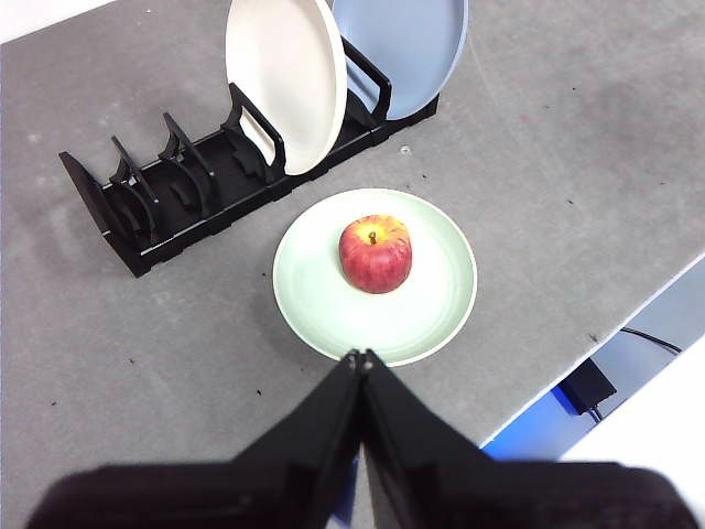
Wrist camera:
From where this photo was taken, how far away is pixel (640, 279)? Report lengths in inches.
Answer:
20 in.
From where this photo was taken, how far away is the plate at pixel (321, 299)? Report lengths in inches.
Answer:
20 in.
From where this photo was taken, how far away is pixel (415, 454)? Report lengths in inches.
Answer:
3 in.
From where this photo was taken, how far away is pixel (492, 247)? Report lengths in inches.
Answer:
21 in.
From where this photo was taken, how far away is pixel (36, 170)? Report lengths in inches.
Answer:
23 in.
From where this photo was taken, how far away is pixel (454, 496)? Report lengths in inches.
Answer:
2 in.
